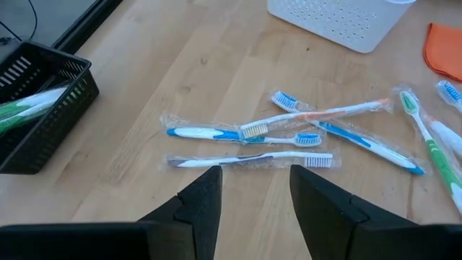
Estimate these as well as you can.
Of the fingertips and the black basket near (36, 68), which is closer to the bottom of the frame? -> the fingertips
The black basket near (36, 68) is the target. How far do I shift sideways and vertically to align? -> left by 279 mm, then up by 29 mm
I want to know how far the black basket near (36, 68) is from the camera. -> 316 mm
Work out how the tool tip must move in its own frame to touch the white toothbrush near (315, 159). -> right by 80 mm, then down by 62 mm, then forward by 137 mm
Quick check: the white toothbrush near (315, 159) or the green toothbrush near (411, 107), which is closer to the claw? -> the white toothbrush
